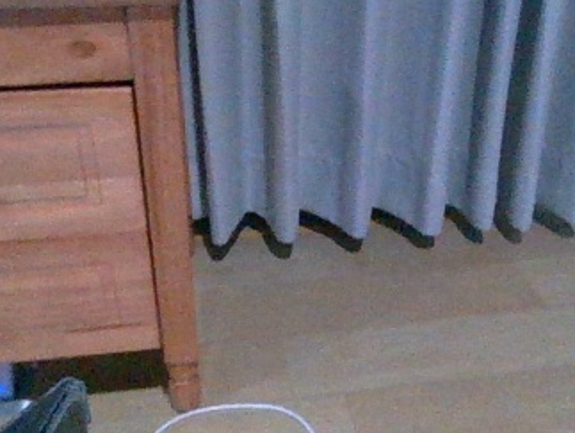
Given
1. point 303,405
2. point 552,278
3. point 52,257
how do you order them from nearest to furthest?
point 52,257
point 303,405
point 552,278

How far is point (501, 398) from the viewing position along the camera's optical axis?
899 millimetres

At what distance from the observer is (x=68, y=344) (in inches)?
30.47

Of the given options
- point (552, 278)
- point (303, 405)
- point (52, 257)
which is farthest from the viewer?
point (552, 278)

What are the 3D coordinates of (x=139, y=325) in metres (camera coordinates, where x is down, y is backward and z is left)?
(0.119, -0.778, 0.161)

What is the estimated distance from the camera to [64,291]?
74.3 centimetres

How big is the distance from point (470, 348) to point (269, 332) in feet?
0.946

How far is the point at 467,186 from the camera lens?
3.538 ft

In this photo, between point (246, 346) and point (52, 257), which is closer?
point (52, 257)

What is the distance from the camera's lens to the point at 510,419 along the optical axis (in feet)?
2.833

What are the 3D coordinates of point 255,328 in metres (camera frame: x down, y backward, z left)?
(0.164, -1.032, 0.046)

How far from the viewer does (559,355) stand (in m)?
0.973

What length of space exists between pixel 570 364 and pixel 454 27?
484 millimetres

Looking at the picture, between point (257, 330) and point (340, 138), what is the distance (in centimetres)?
30.1

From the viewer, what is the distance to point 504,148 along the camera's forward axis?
41.76 inches

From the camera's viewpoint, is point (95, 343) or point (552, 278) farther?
point (552, 278)

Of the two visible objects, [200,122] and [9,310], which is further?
[200,122]

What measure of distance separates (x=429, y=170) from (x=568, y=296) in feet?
0.996

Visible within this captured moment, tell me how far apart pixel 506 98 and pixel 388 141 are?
0.179 m

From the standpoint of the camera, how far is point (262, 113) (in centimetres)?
96.4

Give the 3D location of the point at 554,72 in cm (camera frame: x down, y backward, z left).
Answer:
(-21.0, -102.8, -39.0)

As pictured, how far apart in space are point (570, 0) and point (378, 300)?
51.0 centimetres

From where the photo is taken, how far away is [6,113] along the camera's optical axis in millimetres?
659
